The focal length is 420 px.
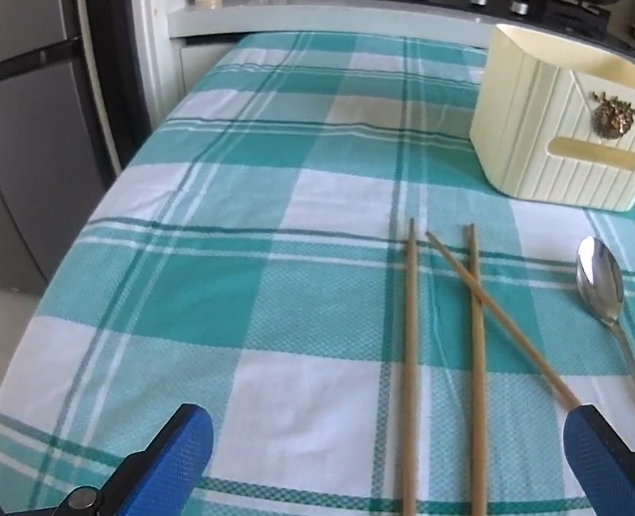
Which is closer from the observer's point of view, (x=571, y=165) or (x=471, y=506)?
(x=471, y=506)

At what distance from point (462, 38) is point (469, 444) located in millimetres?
653

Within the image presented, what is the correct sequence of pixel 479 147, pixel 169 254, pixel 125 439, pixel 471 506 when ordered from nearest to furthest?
1. pixel 471 506
2. pixel 125 439
3. pixel 169 254
4. pixel 479 147

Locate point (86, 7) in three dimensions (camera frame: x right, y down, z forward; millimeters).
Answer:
(-425, -439, 555)

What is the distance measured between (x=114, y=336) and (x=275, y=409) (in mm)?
112

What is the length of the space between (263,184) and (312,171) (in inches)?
1.66

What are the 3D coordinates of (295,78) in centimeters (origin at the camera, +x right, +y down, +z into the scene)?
(-3.4, -22.7, 49.6)

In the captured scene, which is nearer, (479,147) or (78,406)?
(78,406)

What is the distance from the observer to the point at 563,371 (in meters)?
0.204

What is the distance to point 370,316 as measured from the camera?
0.238 meters

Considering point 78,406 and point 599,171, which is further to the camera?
point 599,171

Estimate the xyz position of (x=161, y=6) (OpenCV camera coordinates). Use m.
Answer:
(-0.291, -0.440, 0.603)

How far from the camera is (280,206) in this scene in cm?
31.0

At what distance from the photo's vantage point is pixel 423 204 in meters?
0.311

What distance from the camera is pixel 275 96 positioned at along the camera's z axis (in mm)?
457

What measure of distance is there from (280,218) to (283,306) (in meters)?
0.080

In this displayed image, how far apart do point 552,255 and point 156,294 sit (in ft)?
0.908

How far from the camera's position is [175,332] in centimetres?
23.2

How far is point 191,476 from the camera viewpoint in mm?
96

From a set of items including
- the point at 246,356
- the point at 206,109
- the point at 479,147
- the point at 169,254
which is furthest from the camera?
the point at 206,109

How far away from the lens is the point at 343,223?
295 mm

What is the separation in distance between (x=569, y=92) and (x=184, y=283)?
296 mm

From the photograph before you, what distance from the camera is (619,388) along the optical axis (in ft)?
0.627
